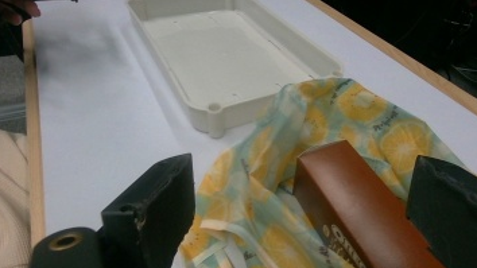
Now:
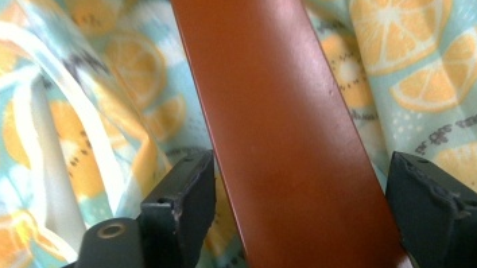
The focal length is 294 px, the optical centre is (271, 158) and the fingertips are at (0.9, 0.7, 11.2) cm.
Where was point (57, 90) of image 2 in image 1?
[255, 258]
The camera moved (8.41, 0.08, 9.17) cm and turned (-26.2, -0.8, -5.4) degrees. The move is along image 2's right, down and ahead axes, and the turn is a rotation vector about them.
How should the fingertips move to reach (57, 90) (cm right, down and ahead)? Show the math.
Same point in image 1: (255, 258)
Lens distortion: small
Corrected for the turn = (255, 258) rotated by (26.2, 0.8, 5.4) degrees = (257, 118)
Shift in x = 257 − 57 = 200 px
Pixels from centre = 257 − 271 = -14 px
Depth = (focal length × move right − pixels from centre × move ahead) ÷ shift = (294 × 8.41 − (-14) × 9.17) ÷ 200 = (2472.54 − (-128.38)) ÷ 200 = 2600.92 ÷ 200 = 13.0 cm
Right of the camera = (x − centre x) × depth ÷ focal length = (57 − 271) × 13.0 ÷ 294 = -9.5 cm
Down from the camera = (y − centre y) × depth ÷ focal length = (90 − 158) × 13.0 ÷ 294 = -3.0 cm
From the fingertips = (right, down, depth) − fingertips = (-9.5, -3.0, 13.0) − (0.9, 0.7, 11.2) = (-10.4, -3.7, 1.8) cm
Is that point where the fingertips would close? no
